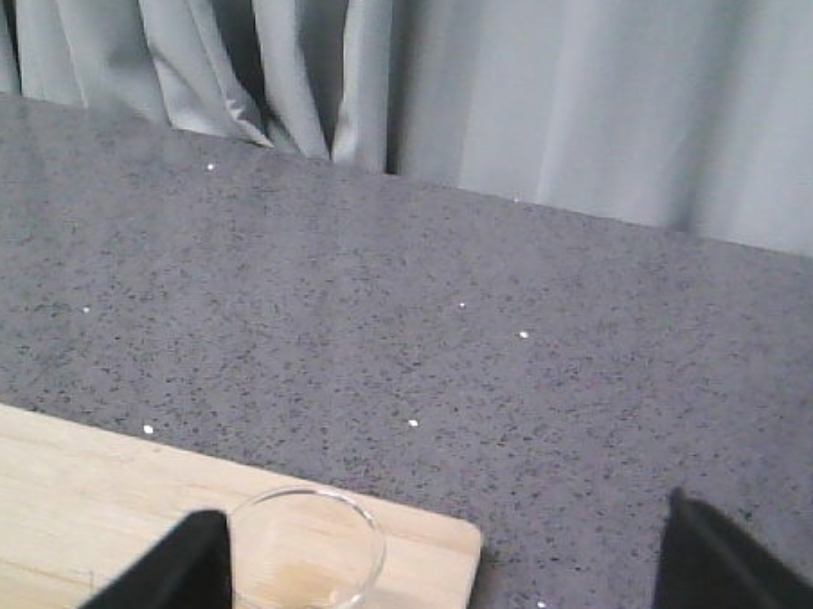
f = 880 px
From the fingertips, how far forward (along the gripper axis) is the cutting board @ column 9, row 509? 190 mm.
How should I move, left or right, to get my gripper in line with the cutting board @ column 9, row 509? Left.
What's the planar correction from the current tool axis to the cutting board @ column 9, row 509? Left by 165 mm / down by 109 mm.
